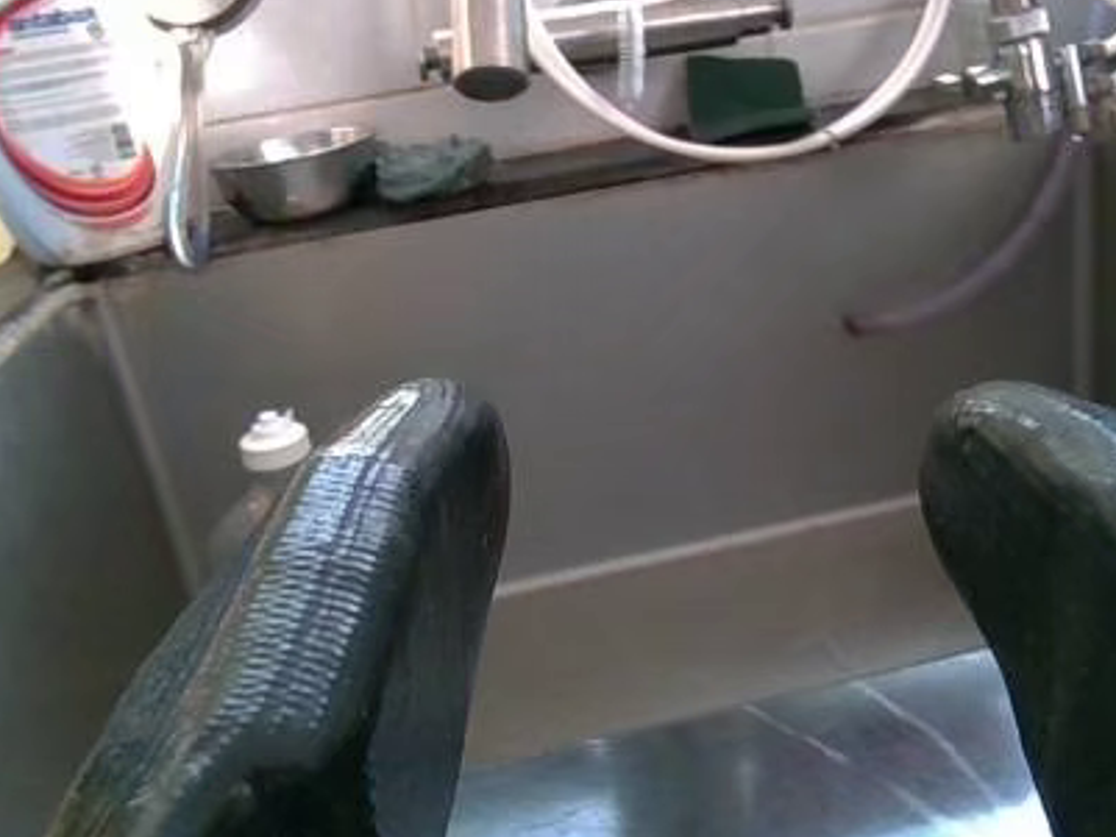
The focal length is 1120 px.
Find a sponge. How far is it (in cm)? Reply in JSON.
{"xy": [738, 98], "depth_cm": 59.6}
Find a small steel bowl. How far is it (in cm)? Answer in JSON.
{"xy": [299, 176], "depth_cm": 53.3}
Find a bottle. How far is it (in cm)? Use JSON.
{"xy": [274, 446], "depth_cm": 47.7}
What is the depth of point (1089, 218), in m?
0.591
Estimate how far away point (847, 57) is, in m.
0.612
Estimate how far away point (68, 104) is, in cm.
50.8
